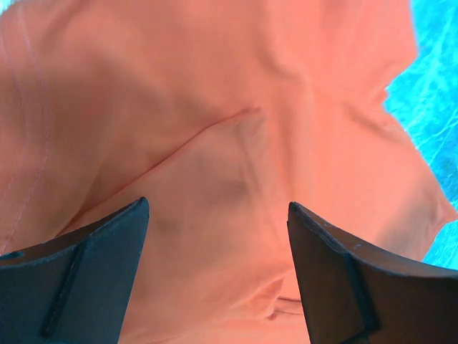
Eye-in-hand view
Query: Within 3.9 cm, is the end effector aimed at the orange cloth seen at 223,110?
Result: Yes
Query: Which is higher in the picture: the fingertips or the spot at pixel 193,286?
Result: The fingertips
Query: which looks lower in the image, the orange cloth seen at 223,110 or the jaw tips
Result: The jaw tips
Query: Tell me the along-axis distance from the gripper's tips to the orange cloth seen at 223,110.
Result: 2.3 in
